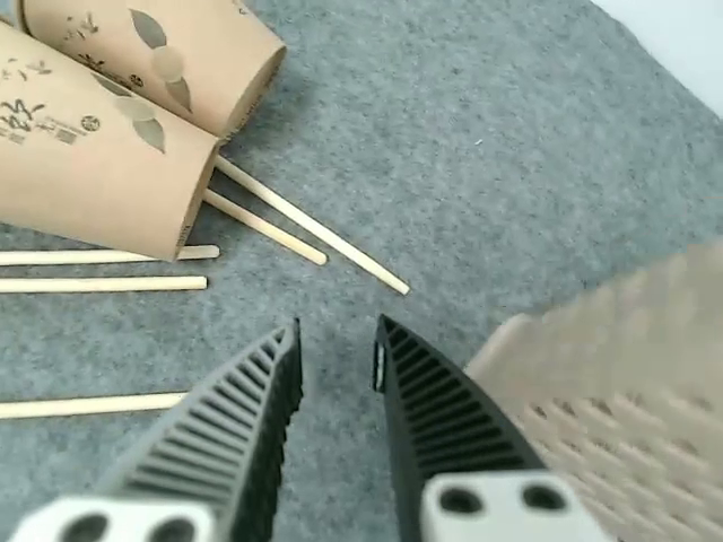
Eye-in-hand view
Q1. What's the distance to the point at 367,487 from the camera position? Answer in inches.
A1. 7.9

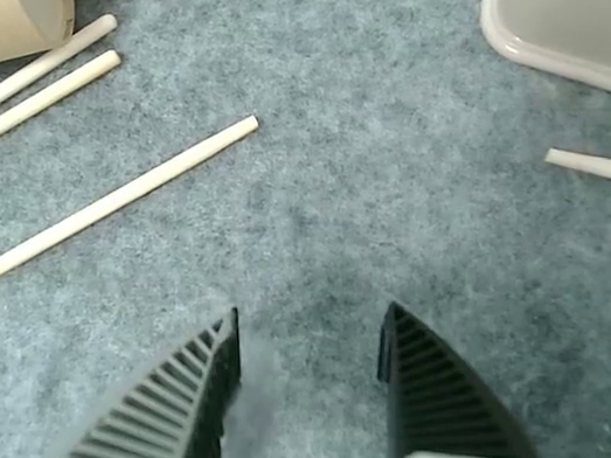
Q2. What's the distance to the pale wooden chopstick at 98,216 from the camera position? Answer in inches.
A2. 6.4

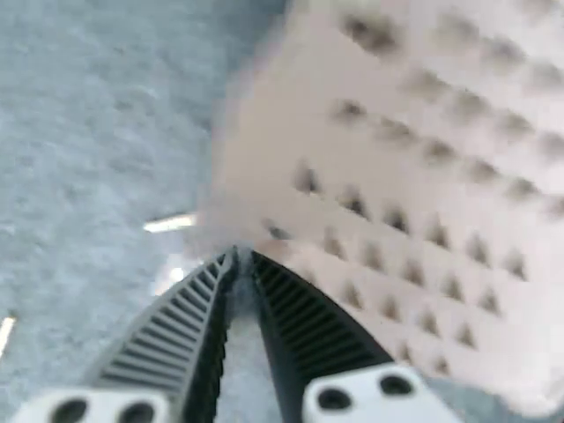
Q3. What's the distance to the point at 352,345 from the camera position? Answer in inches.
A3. 3.5

